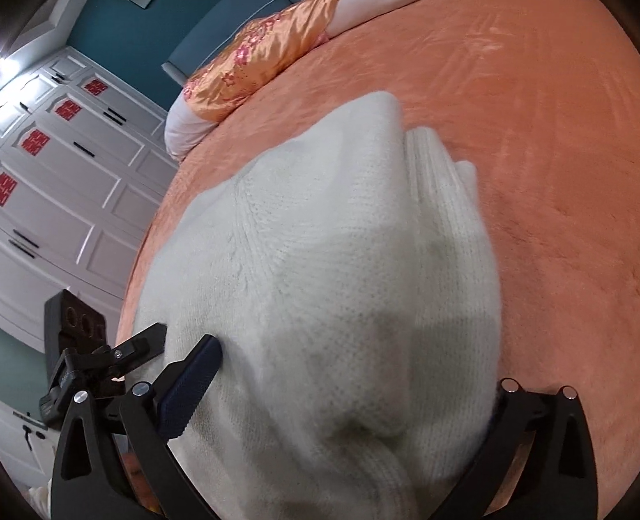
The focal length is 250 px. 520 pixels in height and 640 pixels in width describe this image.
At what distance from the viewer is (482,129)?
0.125 metres

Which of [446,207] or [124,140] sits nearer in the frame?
[446,207]

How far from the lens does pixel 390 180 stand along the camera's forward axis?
0.280ft

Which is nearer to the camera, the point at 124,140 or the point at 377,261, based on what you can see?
the point at 377,261

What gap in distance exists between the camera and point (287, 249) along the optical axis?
97 millimetres

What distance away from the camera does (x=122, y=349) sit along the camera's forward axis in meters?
0.111

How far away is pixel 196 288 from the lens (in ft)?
0.428

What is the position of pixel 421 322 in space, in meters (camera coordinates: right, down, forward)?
(0.033, 0.020, 0.077)

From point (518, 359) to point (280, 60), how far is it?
940 mm

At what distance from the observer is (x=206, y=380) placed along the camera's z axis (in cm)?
8.9

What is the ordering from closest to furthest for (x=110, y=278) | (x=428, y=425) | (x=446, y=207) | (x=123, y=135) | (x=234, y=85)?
(x=428, y=425)
(x=446, y=207)
(x=234, y=85)
(x=110, y=278)
(x=123, y=135)

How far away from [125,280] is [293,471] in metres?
1.561

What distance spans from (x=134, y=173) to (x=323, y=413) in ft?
6.449

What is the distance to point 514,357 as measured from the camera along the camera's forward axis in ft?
0.239

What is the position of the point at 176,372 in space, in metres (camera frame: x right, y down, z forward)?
(-0.054, 0.042, 0.077)

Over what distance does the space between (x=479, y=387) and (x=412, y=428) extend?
0.025 meters

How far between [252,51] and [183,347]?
928 mm

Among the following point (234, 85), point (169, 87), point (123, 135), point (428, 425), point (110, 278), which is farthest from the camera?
point (169, 87)

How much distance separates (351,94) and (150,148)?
1976mm

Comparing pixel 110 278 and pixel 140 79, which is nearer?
pixel 110 278

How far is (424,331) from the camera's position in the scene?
7.5cm

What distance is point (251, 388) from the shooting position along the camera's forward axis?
0.088m

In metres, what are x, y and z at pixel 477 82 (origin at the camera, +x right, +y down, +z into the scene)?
(0.132, -0.150, 0.143)
